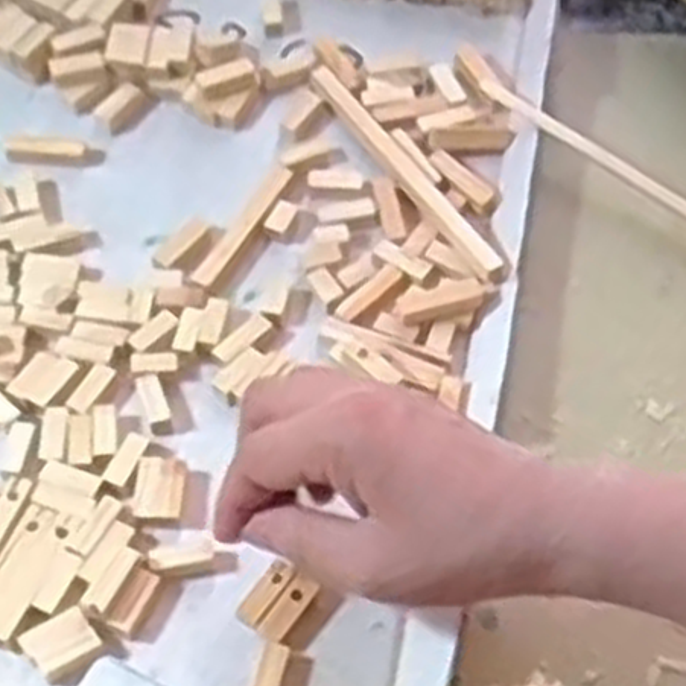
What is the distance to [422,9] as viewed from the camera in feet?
2.154

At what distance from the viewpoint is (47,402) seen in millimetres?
519

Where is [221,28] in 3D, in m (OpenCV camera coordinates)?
(-0.064, -0.166, 0.656)

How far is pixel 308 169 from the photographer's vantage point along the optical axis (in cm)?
59.6

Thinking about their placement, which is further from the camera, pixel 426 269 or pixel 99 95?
pixel 99 95

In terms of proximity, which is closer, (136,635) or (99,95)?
(136,635)

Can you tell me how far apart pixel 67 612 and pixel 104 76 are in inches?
11.32

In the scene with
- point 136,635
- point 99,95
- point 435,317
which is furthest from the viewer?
point 99,95

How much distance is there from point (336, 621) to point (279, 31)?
335mm

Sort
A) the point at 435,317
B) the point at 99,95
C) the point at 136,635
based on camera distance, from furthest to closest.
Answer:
the point at 99,95
the point at 435,317
the point at 136,635

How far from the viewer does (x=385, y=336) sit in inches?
21.33

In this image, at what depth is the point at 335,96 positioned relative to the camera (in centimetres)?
62.1

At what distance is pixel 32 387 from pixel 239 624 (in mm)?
143

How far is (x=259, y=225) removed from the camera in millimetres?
582

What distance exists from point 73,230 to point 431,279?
17.1cm

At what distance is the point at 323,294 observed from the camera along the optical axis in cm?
55.5

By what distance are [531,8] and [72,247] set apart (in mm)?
280

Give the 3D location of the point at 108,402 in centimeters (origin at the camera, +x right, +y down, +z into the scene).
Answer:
(-10.3, 2.7, 52.1)

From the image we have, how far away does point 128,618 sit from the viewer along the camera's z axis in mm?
463

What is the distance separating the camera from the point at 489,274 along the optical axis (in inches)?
21.75

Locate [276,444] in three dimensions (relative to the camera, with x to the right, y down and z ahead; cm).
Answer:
(-2.3, 3.6, 41.1)

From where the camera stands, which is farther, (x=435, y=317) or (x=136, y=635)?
(x=435, y=317)

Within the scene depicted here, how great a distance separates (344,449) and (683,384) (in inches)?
9.02
